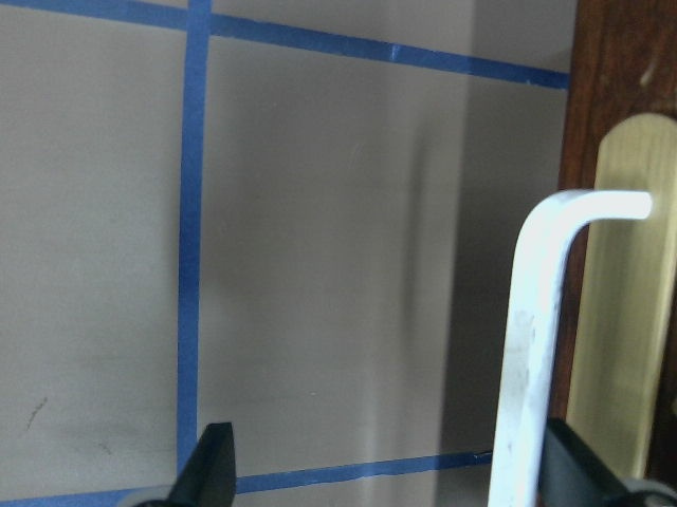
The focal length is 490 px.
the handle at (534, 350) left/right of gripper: right
